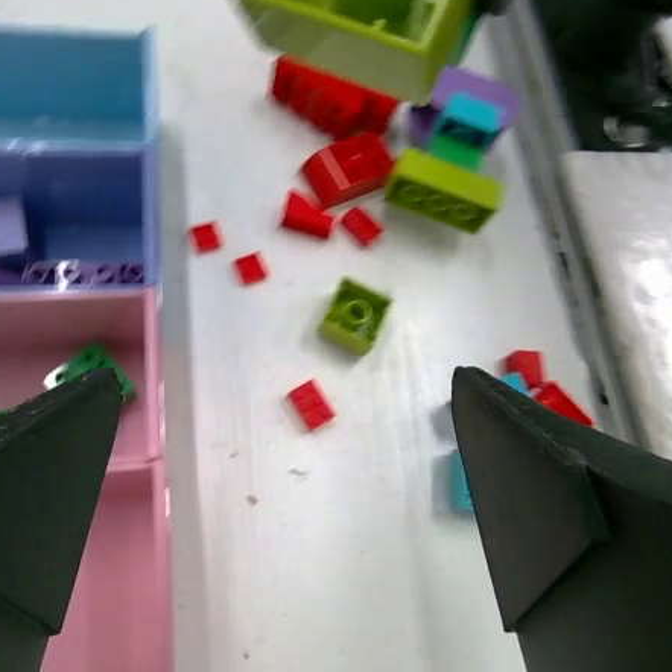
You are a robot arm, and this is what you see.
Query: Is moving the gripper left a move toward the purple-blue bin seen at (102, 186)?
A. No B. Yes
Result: B.
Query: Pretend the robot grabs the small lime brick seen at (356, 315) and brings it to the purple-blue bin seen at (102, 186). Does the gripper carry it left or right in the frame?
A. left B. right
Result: A.
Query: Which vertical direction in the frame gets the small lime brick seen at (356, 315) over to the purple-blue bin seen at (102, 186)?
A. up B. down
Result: A.
